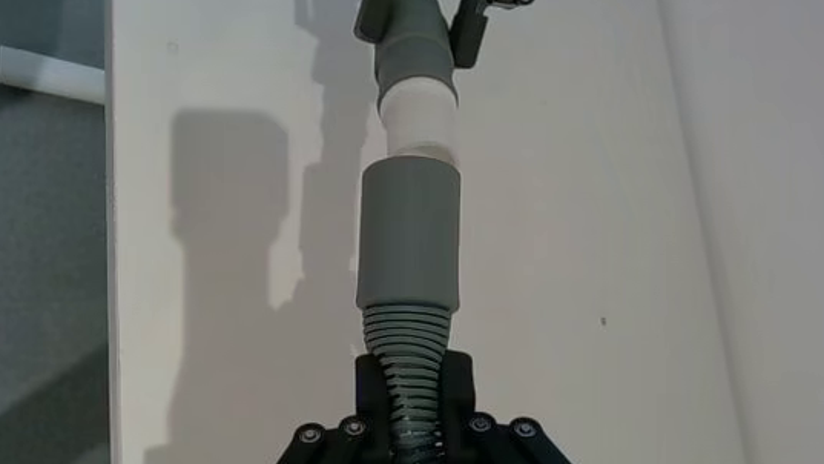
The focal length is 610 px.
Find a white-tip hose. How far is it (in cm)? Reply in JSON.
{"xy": [419, 109], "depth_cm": 18.1}
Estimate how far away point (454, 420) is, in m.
0.150
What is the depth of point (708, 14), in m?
0.544
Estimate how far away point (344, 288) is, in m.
0.320
